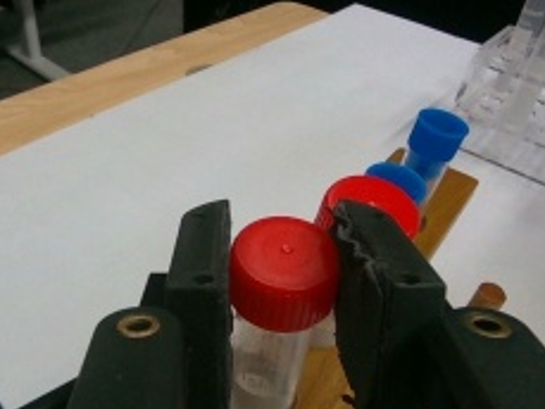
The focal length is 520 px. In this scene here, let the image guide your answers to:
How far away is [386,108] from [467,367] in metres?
0.397

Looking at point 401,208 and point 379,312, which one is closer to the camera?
point 379,312

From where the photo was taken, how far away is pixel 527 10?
38.5 centimetres

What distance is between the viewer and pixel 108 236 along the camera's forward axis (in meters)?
0.279

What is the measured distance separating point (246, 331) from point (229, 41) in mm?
510

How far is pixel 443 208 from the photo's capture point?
0.195 m

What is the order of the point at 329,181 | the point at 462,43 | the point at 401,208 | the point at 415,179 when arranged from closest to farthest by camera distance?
the point at 401,208
the point at 415,179
the point at 329,181
the point at 462,43

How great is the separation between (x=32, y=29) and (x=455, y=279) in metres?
1.723

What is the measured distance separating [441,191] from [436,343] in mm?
139

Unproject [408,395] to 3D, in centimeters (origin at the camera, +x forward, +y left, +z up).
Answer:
(7.7, -2.0, -2.8)

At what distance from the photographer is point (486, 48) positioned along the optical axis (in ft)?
1.208

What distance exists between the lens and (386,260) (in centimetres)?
7.8

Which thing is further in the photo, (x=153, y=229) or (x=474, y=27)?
(x=474, y=27)

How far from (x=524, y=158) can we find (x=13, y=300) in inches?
13.36

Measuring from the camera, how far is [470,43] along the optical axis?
0.585 meters

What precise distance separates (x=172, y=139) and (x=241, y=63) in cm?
14.5

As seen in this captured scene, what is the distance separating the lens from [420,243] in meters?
0.178

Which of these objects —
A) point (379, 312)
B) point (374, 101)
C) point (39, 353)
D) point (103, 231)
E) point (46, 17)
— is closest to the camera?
point (379, 312)

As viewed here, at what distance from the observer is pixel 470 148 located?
0.396m

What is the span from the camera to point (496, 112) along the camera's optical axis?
37.4cm

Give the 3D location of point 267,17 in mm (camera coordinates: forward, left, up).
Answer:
(633, 7, 224)

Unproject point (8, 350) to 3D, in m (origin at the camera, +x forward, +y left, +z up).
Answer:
(0.215, 0.116, -0.064)

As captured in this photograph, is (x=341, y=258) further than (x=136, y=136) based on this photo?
No
